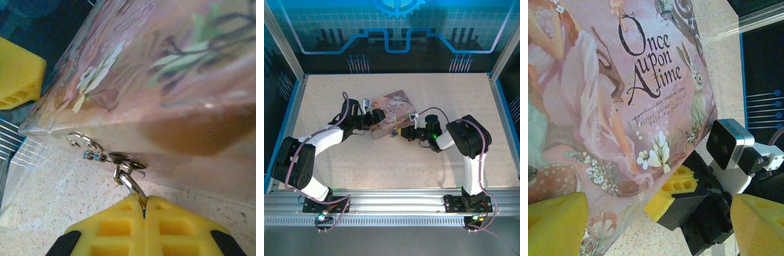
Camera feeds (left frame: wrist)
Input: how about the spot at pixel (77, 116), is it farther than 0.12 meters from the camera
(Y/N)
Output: N
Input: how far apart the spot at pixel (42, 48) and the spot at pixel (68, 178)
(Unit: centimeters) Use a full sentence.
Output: The estimated distance from the spot at pixel (68, 178) to the spot at pixel (42, 48) is 49 centimeters.
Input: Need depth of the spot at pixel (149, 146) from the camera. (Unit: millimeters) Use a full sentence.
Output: The estimated depth of the spot at pixel (149, 146) from the camera is 65 millimeters.
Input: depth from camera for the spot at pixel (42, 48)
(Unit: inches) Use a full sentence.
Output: From the lens, the spot at pixel (42, 48) is about 24 inches away.
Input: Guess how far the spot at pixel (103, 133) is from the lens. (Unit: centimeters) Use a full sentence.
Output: Relative to the camera, the spot at pixel (103, 133) sits at a depth of 7 centimeters.
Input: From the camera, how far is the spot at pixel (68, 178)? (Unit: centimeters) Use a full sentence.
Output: The range from the camera to the spot at pixel (68, 178) is 26 centimeters.
